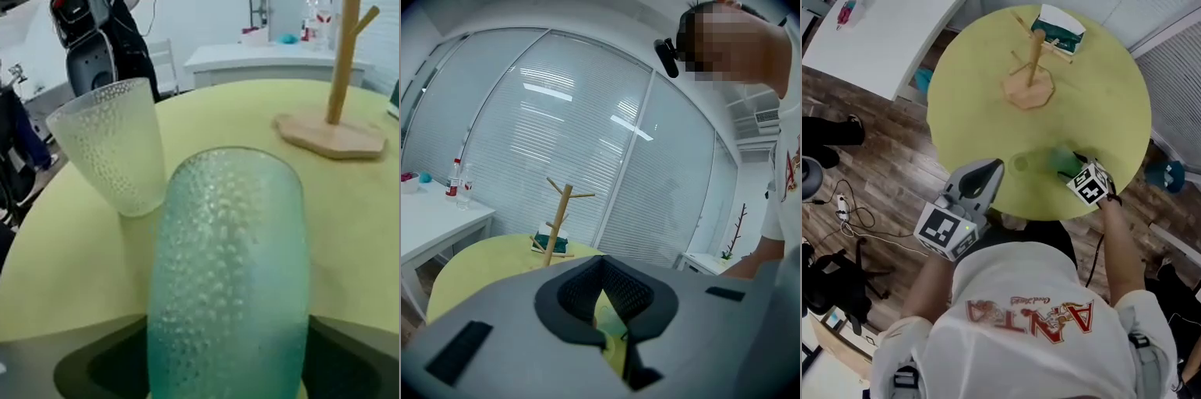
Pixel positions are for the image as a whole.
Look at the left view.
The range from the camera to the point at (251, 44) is 76.3 cm.
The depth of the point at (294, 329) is 5.7 cm.
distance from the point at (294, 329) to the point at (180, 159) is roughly 21.3 cm
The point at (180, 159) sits 23.9 cm from the camera.
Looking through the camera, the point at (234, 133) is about 26.5 cm away.
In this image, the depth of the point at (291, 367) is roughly 5.1 cm.
